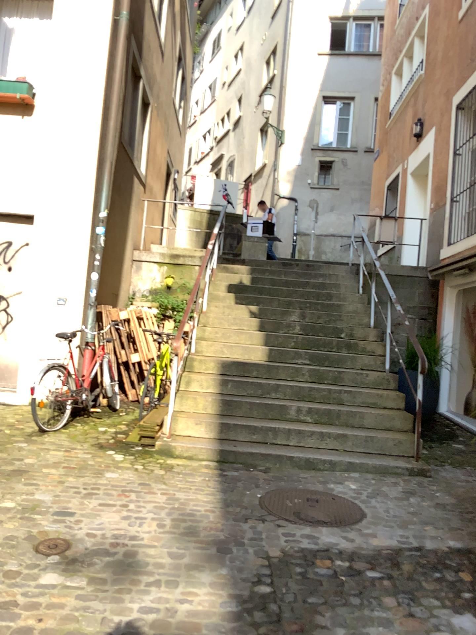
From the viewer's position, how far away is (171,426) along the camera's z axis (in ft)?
15.8

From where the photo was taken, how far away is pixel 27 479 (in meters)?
3.65

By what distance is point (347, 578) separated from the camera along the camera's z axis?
2.62 m

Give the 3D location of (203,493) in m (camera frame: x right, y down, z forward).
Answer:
(-0.25, 1.24, 3.67)

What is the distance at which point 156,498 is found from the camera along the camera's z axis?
11.5 ft

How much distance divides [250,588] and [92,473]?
1785 mm

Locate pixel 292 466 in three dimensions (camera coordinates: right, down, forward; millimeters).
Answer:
(455, 1280, 4473)

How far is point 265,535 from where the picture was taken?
3.07 meters

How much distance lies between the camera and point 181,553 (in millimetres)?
2760

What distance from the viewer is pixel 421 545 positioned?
120 inches

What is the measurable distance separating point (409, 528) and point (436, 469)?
1607 mm

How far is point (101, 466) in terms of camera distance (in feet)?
13.2

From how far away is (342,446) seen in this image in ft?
15.8

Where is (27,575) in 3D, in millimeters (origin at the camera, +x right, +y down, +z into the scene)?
(-983, 1205, 2443)

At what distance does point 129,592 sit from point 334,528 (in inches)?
55.3
